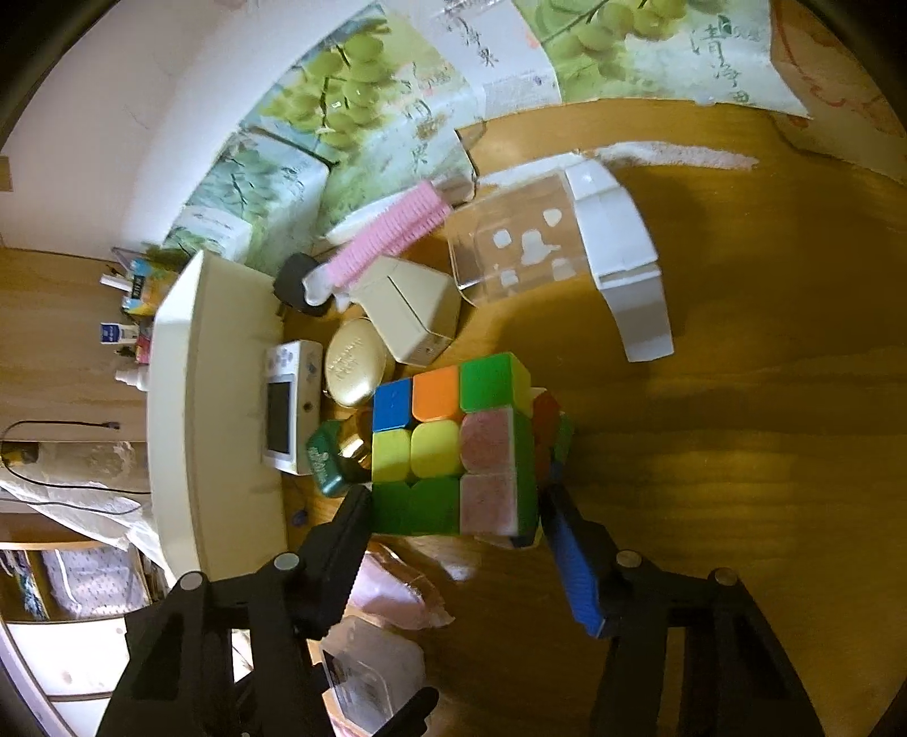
1. For a product photo, which of the multicoloured puzzle cube at (452, 433) or the colourful puzzle cube at (492, 382) would fit in the smaller light tent?
the colourful puzzle cube
2. Which would be easier to squeeze onto a nearly full shelf, the multicoloured puzzle cube at (452, 433) or the colourful puzzle cube at (492, 382)?
the colourful puzzle cube
